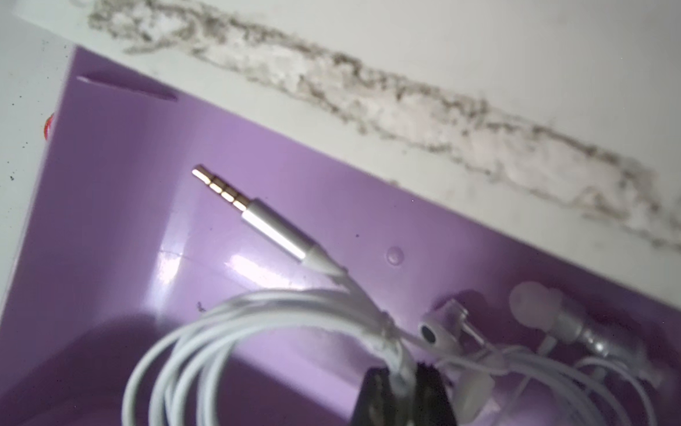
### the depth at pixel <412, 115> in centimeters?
It's about 6.2 cm away.

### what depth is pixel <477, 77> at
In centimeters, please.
Roughly 5.9 cm.

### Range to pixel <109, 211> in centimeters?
Depth: 14.3 cm.

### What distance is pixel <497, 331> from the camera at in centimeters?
The depth is 12.3 cm.

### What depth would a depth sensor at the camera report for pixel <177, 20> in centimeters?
7.6 cm, roughly.

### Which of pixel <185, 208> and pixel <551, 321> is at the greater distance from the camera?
Pixel <185, 208> is further away.

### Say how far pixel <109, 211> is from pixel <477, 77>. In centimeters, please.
About 13.0 cm.

